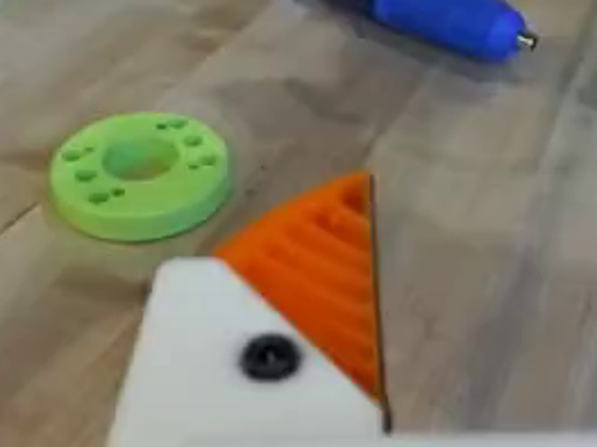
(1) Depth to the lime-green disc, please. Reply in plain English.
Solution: The depth is 44.3cm.
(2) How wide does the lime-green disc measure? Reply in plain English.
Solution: 8.7cm, roughly.
